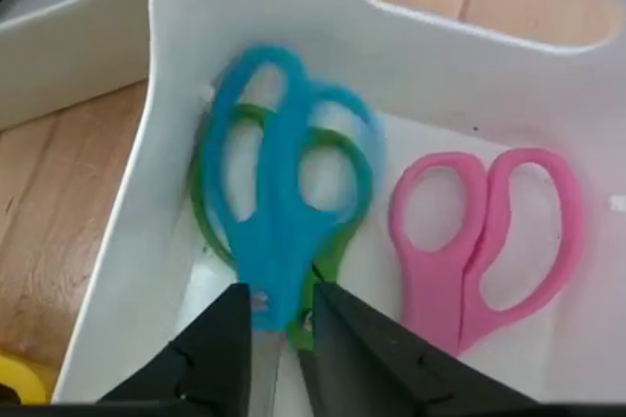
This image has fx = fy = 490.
The white bin at pixel (473, 90) is on the left or the right of the end effector? Return JSON.
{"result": "right"}
if the hand moves 70 mm straight ahead, does it still fall short of the blue scissors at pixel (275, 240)
Return JSON.
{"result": false}
Range to the white bin at pixel (473, 90) in millimeters? Return JSON.
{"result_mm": 138}
